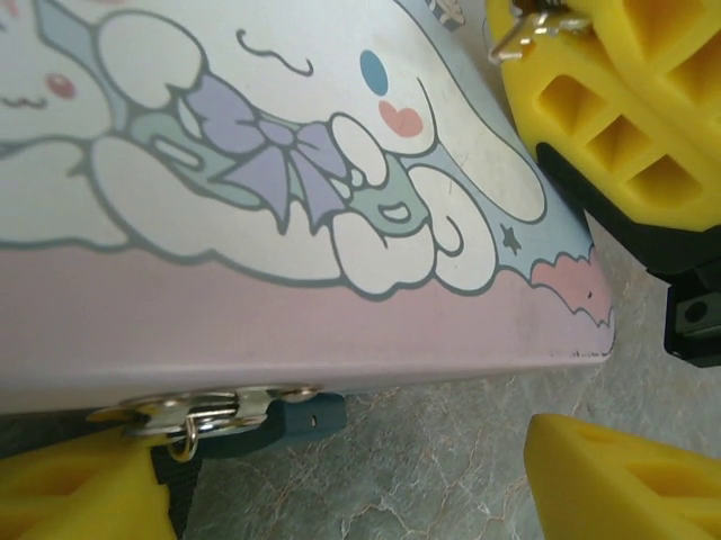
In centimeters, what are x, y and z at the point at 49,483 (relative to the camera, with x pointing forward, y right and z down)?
(6.5, -4.5, 3.1)

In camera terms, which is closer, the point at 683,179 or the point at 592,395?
the point at 683,179

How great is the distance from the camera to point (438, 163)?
0.073 metres

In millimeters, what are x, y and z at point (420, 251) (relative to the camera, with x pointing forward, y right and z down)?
(64, 9, -3)

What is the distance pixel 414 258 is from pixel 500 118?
47 mm

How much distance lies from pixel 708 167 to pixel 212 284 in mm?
84

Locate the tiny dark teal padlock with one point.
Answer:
(287,420)

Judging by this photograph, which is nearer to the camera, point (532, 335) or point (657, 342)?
point (532, 335)

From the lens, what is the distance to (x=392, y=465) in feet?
0.455

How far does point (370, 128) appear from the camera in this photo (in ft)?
0.212

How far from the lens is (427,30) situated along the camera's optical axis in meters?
0.082

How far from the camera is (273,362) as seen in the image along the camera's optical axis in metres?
0.046

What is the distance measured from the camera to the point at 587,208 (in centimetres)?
9.6

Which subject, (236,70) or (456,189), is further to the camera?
(456,189)

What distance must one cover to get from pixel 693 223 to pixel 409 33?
64 mm

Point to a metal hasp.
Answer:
[204,408]

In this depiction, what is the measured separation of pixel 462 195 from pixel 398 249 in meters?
0.020

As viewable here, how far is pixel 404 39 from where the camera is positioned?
0.077 metres

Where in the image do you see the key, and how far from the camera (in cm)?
(530, 32), 7.7 cm

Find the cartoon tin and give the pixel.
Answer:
(283, 169)

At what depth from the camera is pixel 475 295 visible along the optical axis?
0.069 m
